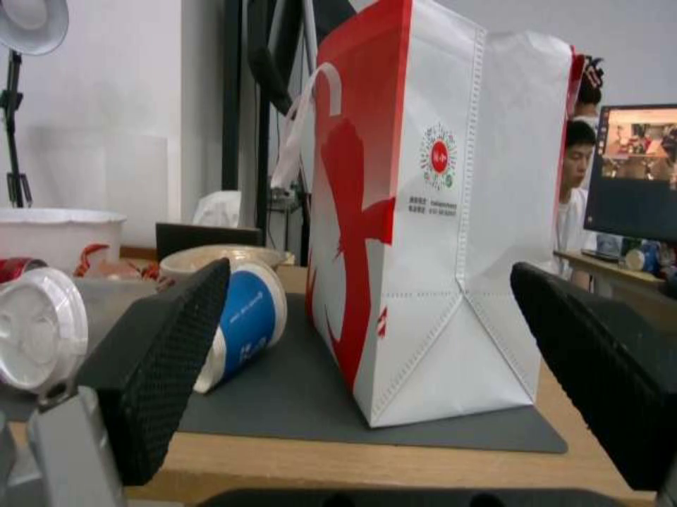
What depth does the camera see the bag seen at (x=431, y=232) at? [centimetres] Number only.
29
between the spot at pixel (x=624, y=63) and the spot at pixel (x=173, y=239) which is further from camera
spot at pixel (x=624, y=63)
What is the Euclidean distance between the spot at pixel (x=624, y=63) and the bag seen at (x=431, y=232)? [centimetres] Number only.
334
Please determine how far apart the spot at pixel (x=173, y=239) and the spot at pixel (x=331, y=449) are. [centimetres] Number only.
62
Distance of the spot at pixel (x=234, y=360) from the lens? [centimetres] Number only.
34
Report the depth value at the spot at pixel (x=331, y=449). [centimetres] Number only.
26
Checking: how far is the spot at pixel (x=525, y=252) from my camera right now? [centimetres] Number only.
33
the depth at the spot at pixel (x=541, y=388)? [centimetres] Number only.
36
